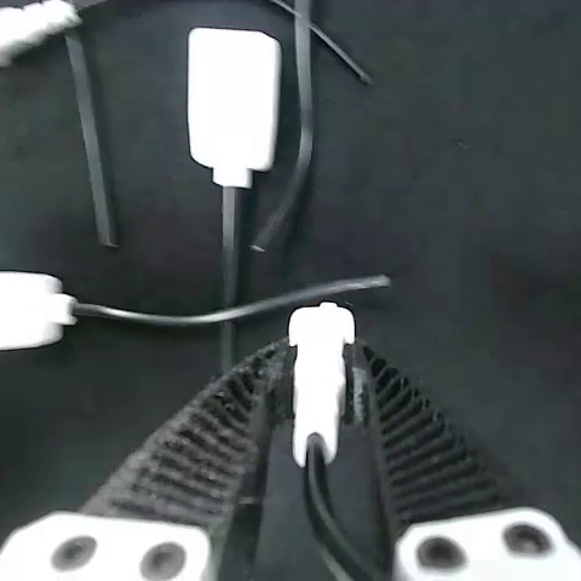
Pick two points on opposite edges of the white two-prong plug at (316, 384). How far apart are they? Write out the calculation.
Real size ≈ 1.2 cm
Edges: (293, 384), (345, 384)
Size in the image = 345 − 293 = 52 px
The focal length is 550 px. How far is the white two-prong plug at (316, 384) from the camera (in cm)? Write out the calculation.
Distance = focal length × real size ÷ size in the image = 550 × 1.2 ÷ 52 = 12.7 cm
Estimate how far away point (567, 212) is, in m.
0.239
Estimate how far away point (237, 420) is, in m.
0.102
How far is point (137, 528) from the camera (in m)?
0.076
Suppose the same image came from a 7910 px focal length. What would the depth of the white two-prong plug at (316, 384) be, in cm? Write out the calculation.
Distance = focal length × real size ÷ size in the image = 7910 × 1.2 ÷ 52 = 182.5 cm
